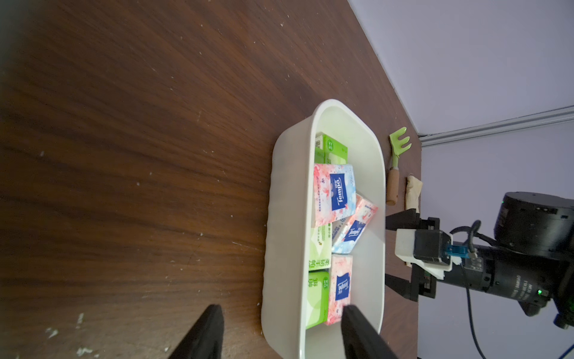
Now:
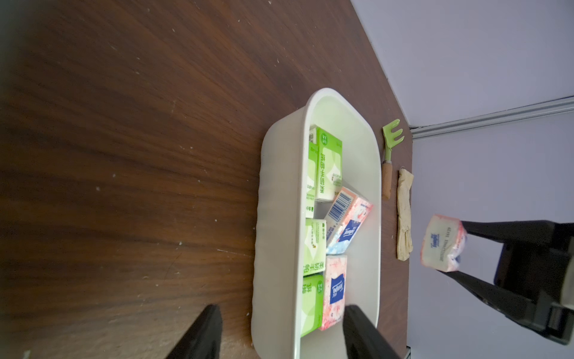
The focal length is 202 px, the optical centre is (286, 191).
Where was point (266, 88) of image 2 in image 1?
[277, 99]
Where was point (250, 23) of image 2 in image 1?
[263, 43]
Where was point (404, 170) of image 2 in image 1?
[412, 177]
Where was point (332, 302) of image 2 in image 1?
[337, 298]
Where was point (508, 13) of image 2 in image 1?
[511, 25]
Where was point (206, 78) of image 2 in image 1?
[225, 92]
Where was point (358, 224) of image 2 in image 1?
[363, 225]
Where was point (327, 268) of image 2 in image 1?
[332, 266]
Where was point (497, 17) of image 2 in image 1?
[501, 29]
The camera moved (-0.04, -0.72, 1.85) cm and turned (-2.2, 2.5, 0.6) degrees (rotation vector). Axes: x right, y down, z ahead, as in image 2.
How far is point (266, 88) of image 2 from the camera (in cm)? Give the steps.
Match in image 1: (277, 99)
Lens distortion: small, but non-square pixels can throw off triangulation
Depth by eye ≈ 20.6 cm
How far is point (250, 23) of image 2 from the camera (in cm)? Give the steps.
Match in image 1: (263, 43)
Lens distortion: small, but non-square pixels can throw off triangulation
Depth by eye ≈ 19.2 cm
